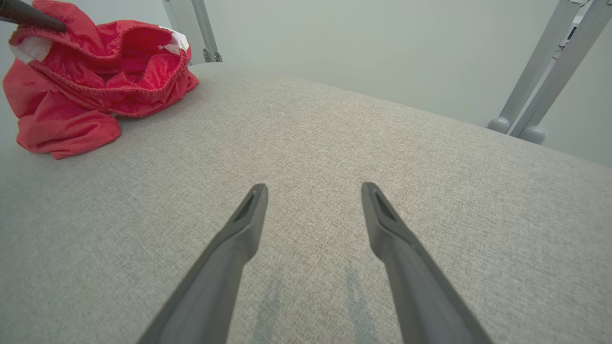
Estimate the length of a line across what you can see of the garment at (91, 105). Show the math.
True size ≈ 16.8 cm
Endpoints: (80, 154), (113, 21)
Apparent size = sqrt((113 - 80)^2 + (154 - 21)^2) = 137 px
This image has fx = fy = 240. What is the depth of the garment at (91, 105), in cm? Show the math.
Depth = focal length * true size / apparent size = 240 * 16.8 / 137 = 29.4 cm
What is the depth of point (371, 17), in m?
0.551
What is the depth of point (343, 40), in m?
0.625
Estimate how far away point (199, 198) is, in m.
0.209
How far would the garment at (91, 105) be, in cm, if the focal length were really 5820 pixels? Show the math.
Depth = focal length * true size / apparent size = 5820 * 16.8 / 137 = 713.7 cm
